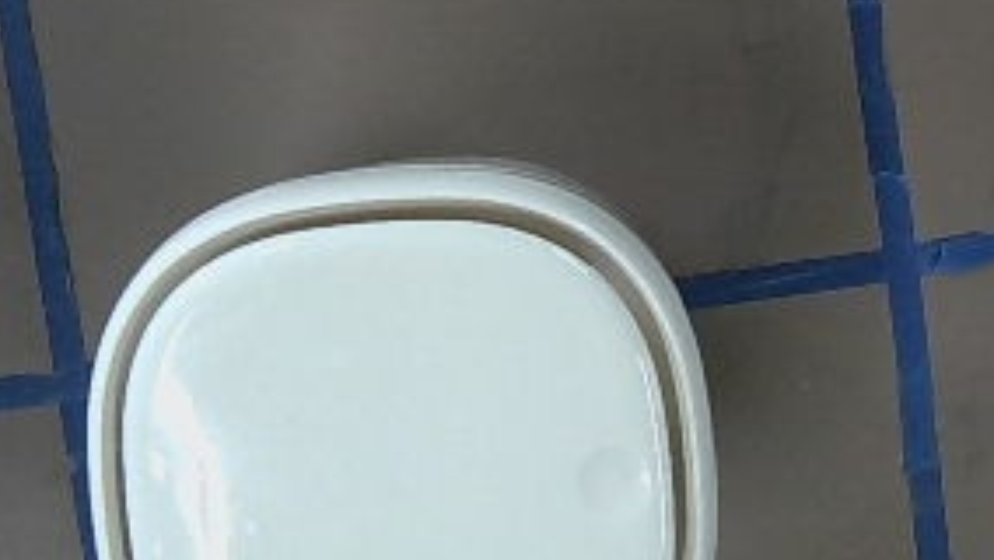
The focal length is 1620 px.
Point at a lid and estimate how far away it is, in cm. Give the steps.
Pixel: (397, 481)
Edges: (123, 511), (675, 472)
Size in the image = √((675 - 123)² + (511 - 472)²) = 553 px
Physical size ≈ 11.6 cm
Depth = focal length × physical size / size in the image = 1620 × 11.6 / 553 = 34.0 cm
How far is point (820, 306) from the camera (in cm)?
47.5
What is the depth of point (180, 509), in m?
0.339
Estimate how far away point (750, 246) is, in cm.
47.3
